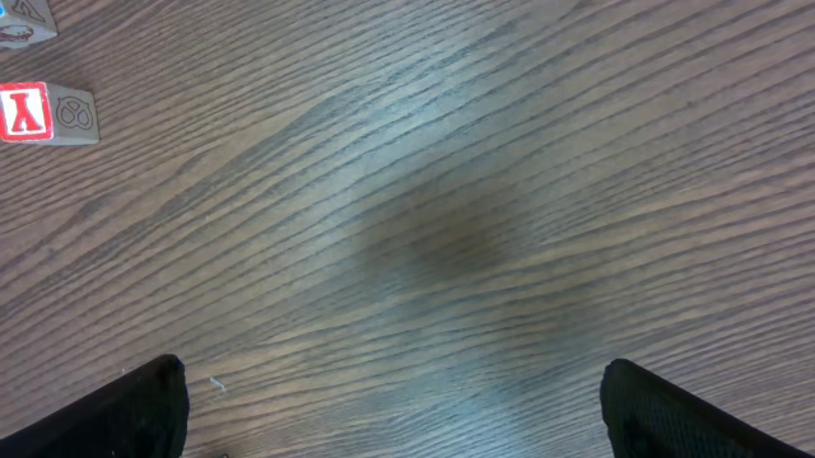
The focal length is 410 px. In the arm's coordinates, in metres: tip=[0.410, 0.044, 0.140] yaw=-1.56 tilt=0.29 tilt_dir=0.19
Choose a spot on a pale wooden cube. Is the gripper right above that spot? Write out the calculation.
Pale wooden cube: at (49, 110)
Spot straight below the gripper: (418, 251)
Error right in the image ≈ -0.194 m
Error up in the image ≈ 0.077 m
Image right, in the arm's axes = (cos(yaw), sin(yaw)) = (cos(-1.56), sin(-1.56)) = (0.011, -1.000)
Image up, in the arm's axes = (-sin(yaw), cos(yaw)) = (1.000, 0.011)
Move = error right · image right + error up · image up = -0.194 · (0.011, -1.000) + 0.077 · (1.000, 0.011) = (0.075, 0.195) m
New position = tip + move = (0.410, 0.044) + (0.075, 0.195) = (0.485, 0.239) m
Length of the move = √(0.075² + 0.195²) = 0.209 m
Lined up (within 0.02 m)? 0.209 ≥ 0.02, so no
